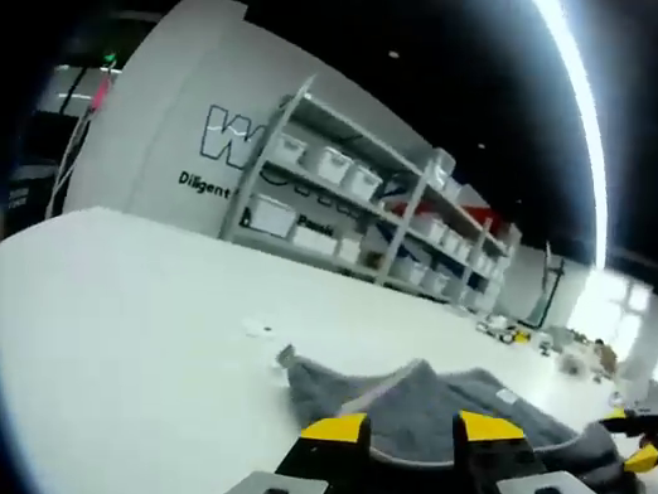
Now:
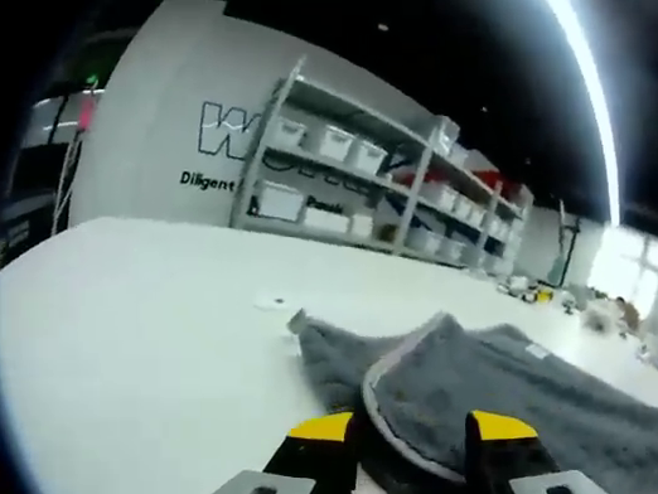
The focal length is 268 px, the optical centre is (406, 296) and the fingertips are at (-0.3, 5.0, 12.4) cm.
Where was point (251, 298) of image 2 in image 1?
[240, 322]
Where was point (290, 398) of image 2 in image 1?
[276, 429]
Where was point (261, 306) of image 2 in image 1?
[250, 333]
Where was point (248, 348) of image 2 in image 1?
[238, 375]
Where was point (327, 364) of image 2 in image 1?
[313, 403]
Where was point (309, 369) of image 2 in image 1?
[296, 407]
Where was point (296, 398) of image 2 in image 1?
[281, 430]
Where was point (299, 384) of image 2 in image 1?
[285, 420]
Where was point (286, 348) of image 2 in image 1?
[273, 379]
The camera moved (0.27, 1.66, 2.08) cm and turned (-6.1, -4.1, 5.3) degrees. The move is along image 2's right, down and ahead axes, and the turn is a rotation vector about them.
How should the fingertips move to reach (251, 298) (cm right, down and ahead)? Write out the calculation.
Match in image 1: (240, 322)
Lens distortion: too large to triangulate
Depth by eye ~ 27.4 cm
Right of the camera ~ -18.0 cm
Down from the camera ~ 0.1 cm
Offset = (right, down, depth) - fingertips = (-18.0, 0.1, 27.4) - (-0.3, 5.0, 12.4) = (-17.7, -4.9, 15.0) cm
Would closing now pinch that exact spot? no
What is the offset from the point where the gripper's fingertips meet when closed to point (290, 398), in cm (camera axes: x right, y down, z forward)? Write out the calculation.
Match in image 1: (276, 429)
Lens distortion: too large to triangulate
Depth by eye ~ 14.7 cm
Right of the camera ~ -7.2 cm
Down from the camera ~ 6.3 cm
Offset = (right, down, depth) - fingertips = (-7.2, 6.3, 14.7) - (-0.3, 5.0, 12.4) = (-6.9, 1.3, 2.3) cm
Would closing now pinch that exact spot? no
